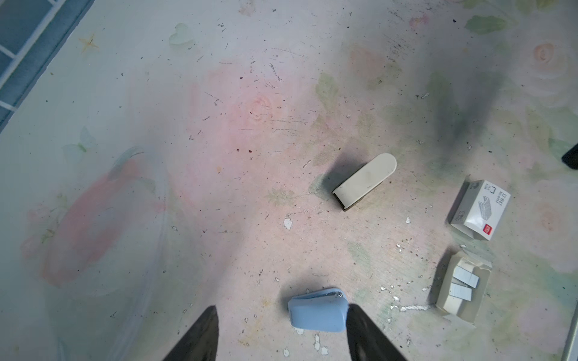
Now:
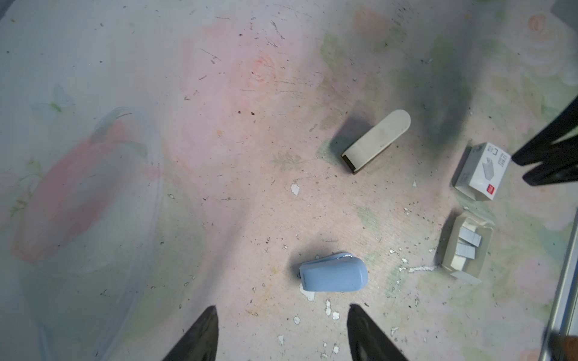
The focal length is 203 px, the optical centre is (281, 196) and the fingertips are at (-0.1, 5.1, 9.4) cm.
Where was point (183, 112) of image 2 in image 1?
[188, 150]
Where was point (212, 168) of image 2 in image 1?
[211, 202]
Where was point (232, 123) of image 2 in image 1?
[231, 160]
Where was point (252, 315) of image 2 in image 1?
[243, 345]
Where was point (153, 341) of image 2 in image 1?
out of view
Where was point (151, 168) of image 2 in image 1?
[158, 202]
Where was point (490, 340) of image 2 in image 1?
out of view
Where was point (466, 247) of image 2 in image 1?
[462, 288]
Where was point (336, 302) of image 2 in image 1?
[325, 337]
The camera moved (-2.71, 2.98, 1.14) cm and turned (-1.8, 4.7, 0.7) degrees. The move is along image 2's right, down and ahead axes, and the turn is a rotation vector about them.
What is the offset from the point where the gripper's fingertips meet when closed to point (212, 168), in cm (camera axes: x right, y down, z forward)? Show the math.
In image 1: (211, 202)
Lens distortion: small, but non-square pixels can throw off triangulation
Depth by eye ≈ 22.6 cm
Right of the camera ≈ -7.7 cm
Down from the camera ≈ -2.9 cm
From the fingertips = (right, down, depth) - fingertips = (-7.7, -2.9, 22.6) - (-0.1, 5.1, 9.4) = (-7.6, -8.0, 13.2) cm
Would closing now pinch that exact spot? no
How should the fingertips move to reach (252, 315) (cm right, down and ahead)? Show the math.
In image 1: (243, 345)
Lens distortion: small
With the camera's turn undone = (243, 345) rotated by (1.8, -4.7, -0.7) degrees = (228, 339)
Disparity in x = 228 - 252 = -24 px
Pixels from centre = 228 - 281 = -53 px
Depth = (focal length × move right - pixels from centre × move ahead) / disparity = (203 × (-2.71) - (-53) × 1.14) / (-24) = (-550.13 - (-60.42)) / (-24) = -489.71 / (-24) = 20.4 cm
Right of the camera ≈ -2.9 cm
Down from the camera ≈ 11.1 cm
From the fingertips = (right, down, depth) - fingertips = (-2.9, 11.1, 20.4) - (-0.1, 5.1, 9.4) = (-2.8, 6.0, 11.0) cm
Would closing now pinch that exact spot? no
